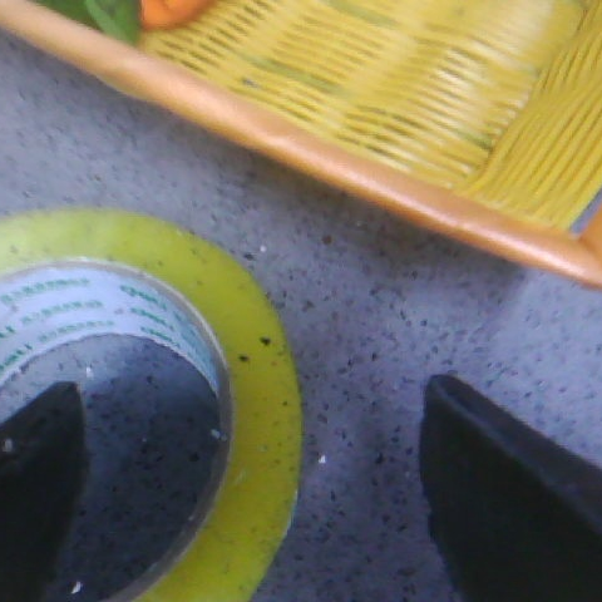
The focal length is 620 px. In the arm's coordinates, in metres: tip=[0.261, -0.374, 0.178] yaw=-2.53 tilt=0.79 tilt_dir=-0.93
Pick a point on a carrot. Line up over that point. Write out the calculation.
Carrot: at (156, 18)
Going straight down, the gripper lands at: (245, 458)
Error right in the picture ≈ -0.036 m
Error up in the picture ≈ 0.163 m
Picture right, in the arm's axes = (cos(yaw), sin(yaw)) = (cos(-2.53), sin(-2.53)) = (-0.819, -0.574)
Picture up, in the arm's axes = (-sin(yaw), cos(yaw)) = (0.574, -0.819)
Move = error right × picture right + error up × picture up = -0.036 × (-0.819, -0.574) + 0.163 × (0.574, -0.819) = (0.123, -0.113) m
Target = tip + move = (0.261, -0.374) + (0.123, -0.113) = (0.384, -0.487) m
Length of the move = √(0.123² + (-0.113)²) = 0.167 m
Lined up before moving (within 0.02 m)? 0.167 ≥ 0.02, so no
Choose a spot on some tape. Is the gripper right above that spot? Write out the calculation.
Tape: at (34, 282)
Going straight down, the gripper lands at: (245, 458)
Error right in the picture ≈ -0.053 m
Error up in the picture ≈ 0.045 m
Picture right, in the arm's axes = (cos(yaw), sin(yaw)) = (cos(-2.53), sin(-2.53)) = (-0.819, -0.574)
Picture up, in the arm's axes = (-sin(yaw), cos(yaw)) = (0.574, -0.819)
Move = error right × picture right + error up × picture up = -0.053 × (-0.819, -0.574) + 0.045 × (0.574, -0.819) = (0.069, -0.006) m
Target = tip + move = (0.261, -0.374) + (0.069, -0.006) = (0.330, -0.380) m
Length of the move = √(0.069² + (-0.006)²) = 0.069 m
Lined up (within 0.02 m)? 0.069 ≥ 0.02, so no
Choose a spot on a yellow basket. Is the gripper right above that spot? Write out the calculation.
Yellow basket: at (479, 118)
Going straight down, the gripper lands at: (245, 458)
Error right in the picture ≈ 0.077 m
Error up in the picture ≈ 0.119 m
Picture right, in the arm's axes = (cos(yaw), sin(yaw)) = (cos(-2.53), sin(-2.53)) = (-0.819, -0.574)
Picture up, in the arm's axes = (-sin(yaw), cos(yaw)) = (0.574, -0.819)
Move = error right × picture right + error up × picture up = 0.077 × (-0.819, -0.574) + 0.119 × (0.574, -0.819) = (0.005, -0.142) m
Target = tip + move = (0.261, -0.374) + (0.005, -0.142) = (0.266, -0.516) m
Length of the move = √(0.005² + (-0.142)²) = 0.142 m
Lined up (within 0.02 m)? 0.142 ≥ 0.02, so no
